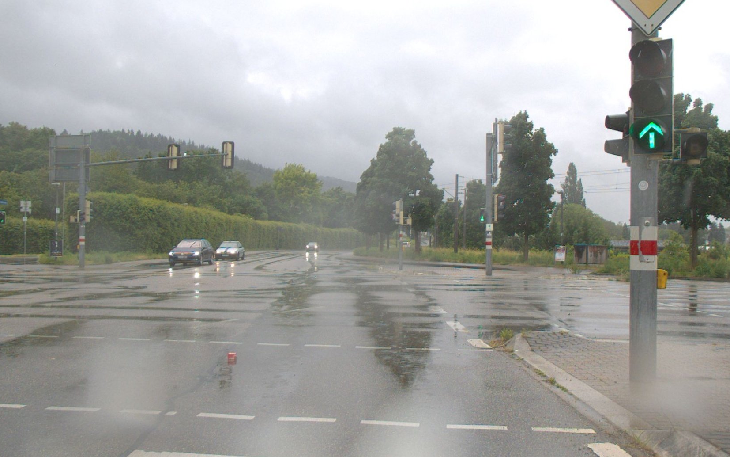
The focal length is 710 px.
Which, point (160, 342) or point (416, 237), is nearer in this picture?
point (160, 342)

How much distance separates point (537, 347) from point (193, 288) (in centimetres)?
1290

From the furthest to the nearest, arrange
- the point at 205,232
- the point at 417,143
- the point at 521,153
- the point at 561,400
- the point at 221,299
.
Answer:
the point at 205,232, the point at 417,143, the point at 521,153, the point at 221,299, the point at 561,400

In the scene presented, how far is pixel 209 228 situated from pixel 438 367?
6229 cm

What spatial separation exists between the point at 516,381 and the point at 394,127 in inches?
1887

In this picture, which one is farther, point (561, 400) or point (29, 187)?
point (29, 187)

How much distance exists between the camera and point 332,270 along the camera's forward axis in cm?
3318

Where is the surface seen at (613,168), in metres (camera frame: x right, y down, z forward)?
(2.73, -0.63, 7.86)

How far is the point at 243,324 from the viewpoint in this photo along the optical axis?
1212cm

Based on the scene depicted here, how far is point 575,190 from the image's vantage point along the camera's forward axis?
780 centimetres

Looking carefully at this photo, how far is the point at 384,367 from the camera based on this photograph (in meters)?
8.37

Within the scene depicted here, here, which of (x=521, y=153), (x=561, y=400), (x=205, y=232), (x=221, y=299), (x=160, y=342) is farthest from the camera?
(x=205, y=232)

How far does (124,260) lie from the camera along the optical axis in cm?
4203

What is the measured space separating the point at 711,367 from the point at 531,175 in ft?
129

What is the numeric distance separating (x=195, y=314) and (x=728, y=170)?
115 feet

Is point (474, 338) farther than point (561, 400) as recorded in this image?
Yes

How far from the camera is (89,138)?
38.3 m

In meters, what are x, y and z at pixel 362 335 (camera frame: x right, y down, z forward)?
(-0.05, 1.58, 11.06)

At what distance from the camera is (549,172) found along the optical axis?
45.8 metres

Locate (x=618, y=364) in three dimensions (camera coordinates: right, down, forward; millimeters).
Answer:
(3018, 1547, 8514)

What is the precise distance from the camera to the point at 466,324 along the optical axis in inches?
501

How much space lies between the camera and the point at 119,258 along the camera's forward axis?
42.1 m

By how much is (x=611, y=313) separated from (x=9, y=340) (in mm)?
8213
